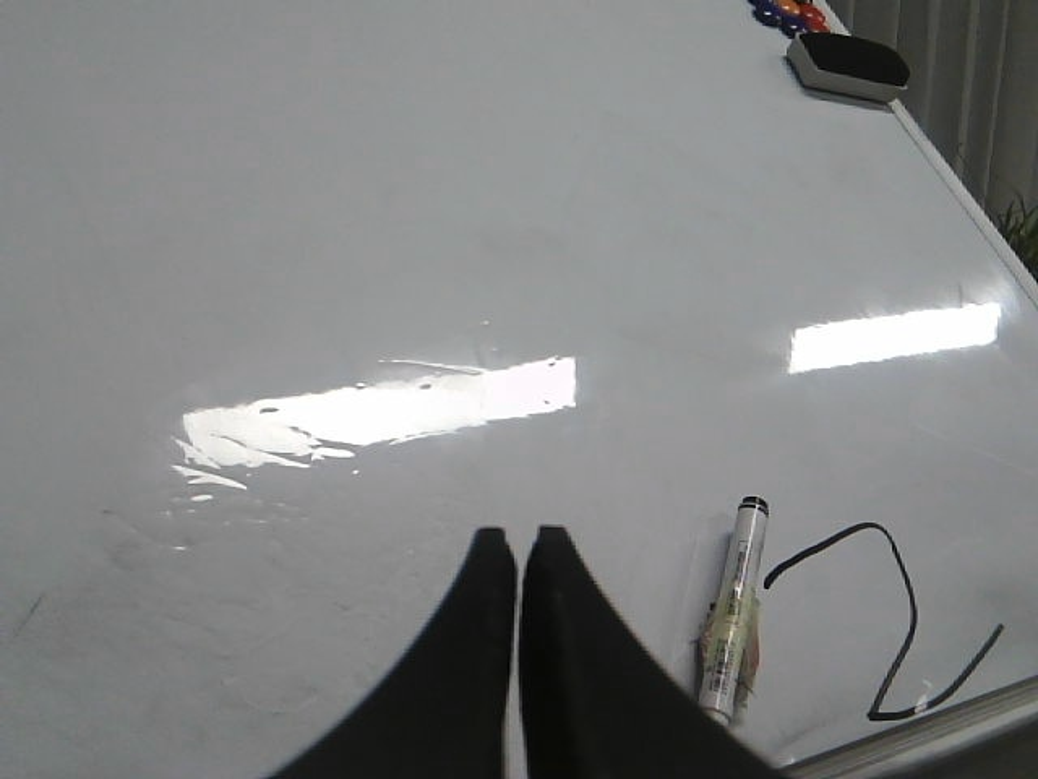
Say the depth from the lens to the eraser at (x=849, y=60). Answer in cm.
Around 71.4 cm
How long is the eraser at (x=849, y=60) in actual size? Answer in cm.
Around 12.1 cm
